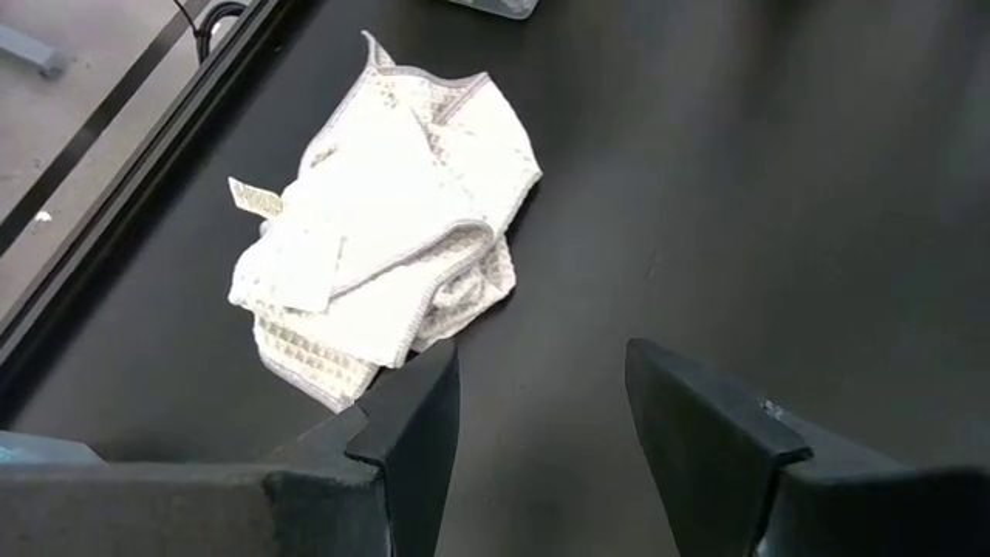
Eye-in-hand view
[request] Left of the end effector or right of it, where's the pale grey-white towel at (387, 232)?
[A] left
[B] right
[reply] [A]
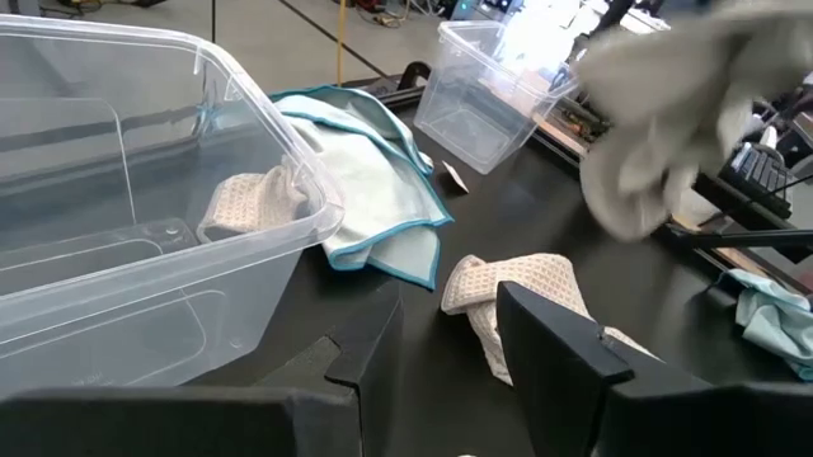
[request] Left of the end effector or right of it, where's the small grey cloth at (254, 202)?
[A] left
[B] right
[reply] [A]
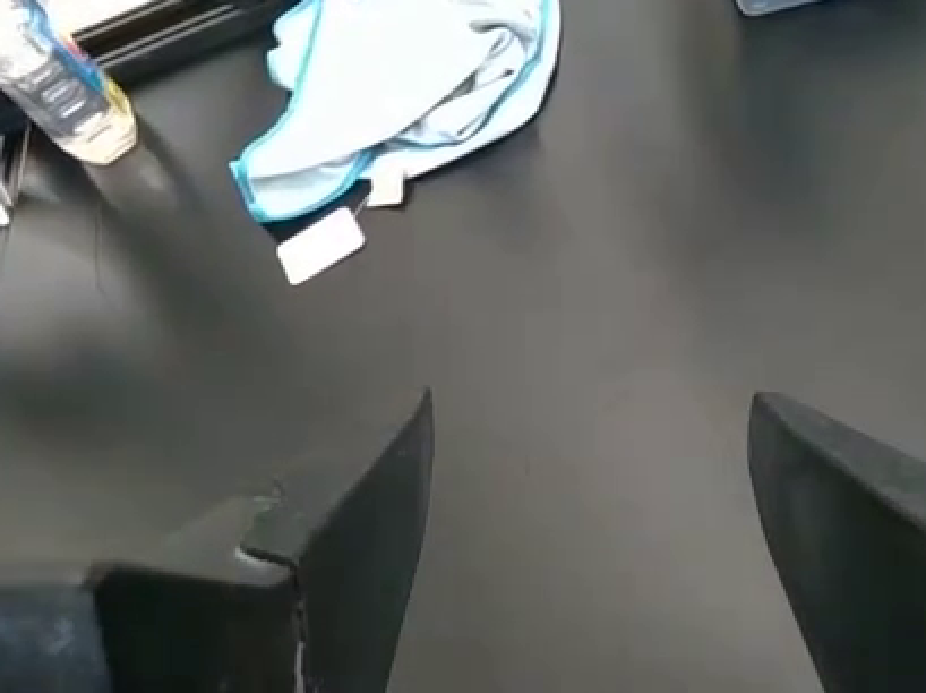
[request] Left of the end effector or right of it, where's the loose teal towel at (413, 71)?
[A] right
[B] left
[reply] [B]
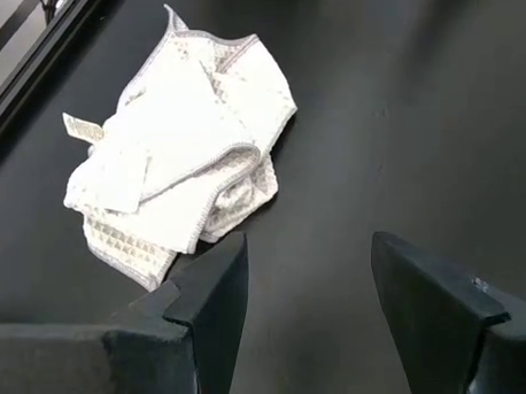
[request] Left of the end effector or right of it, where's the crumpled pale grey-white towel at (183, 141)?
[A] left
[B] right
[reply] [A]
